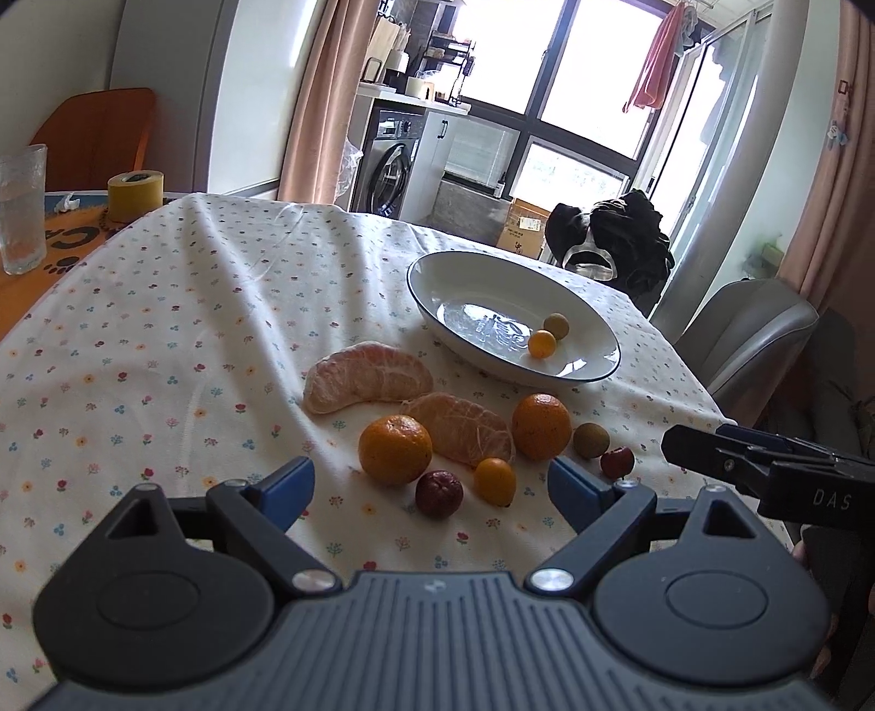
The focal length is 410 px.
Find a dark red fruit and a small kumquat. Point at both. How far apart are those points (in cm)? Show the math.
Dark red fruit: pixel (439, 494), depth: about 20.4 cm
Small kumquat: pixel (495, 482), depth: about 22.1 cm
Gap across the image: about 3.2 cm
Depth gap = 22.1 - 20.4 = 1.7 cm
Straight-line distance = sqrt(gap across the image^2 + depth gap^2) = sqrt(3.2^2 + 1.7^2) = 3.6 cm
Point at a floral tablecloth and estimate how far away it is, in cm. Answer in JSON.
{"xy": [164, 339], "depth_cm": 24.7}
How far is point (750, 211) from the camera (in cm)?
96.2
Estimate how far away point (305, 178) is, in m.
1.162
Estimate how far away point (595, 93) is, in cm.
212.3
